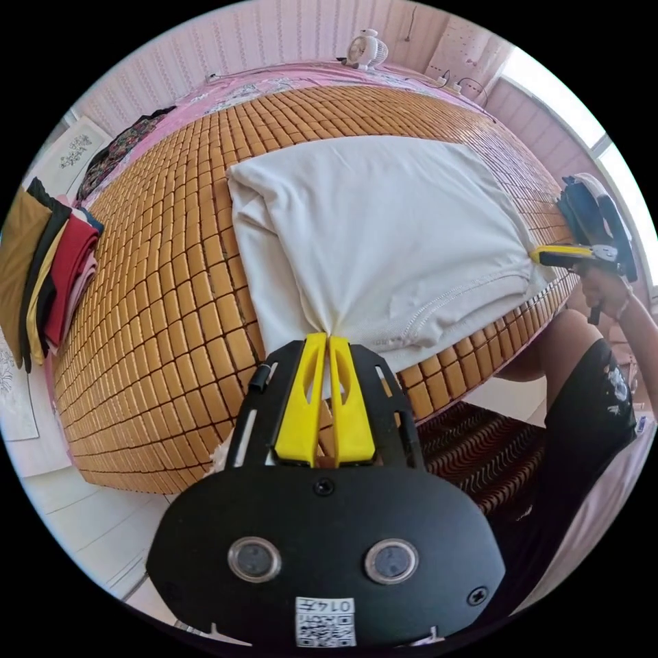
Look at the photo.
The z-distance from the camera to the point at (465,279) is 0.192 m.
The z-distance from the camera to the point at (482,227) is 0.205 m.
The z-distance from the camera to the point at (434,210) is 0.201 m.
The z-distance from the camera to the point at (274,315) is 0.177 m.
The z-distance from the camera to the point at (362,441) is 0.064 m.
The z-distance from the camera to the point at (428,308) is 0.179 m.
